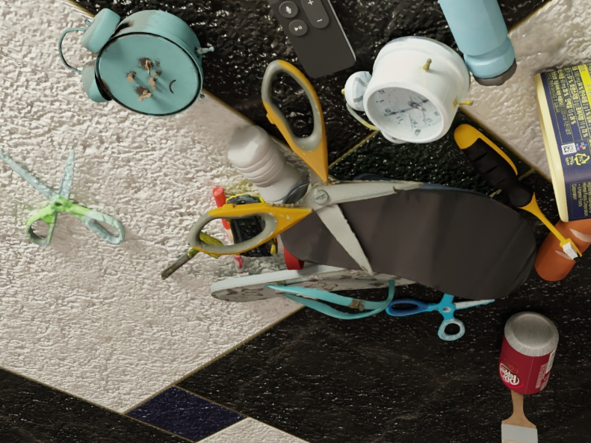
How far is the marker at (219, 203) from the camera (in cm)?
76.9
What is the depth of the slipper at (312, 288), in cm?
78.6
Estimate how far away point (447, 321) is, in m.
0.852
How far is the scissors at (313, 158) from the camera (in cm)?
62.7
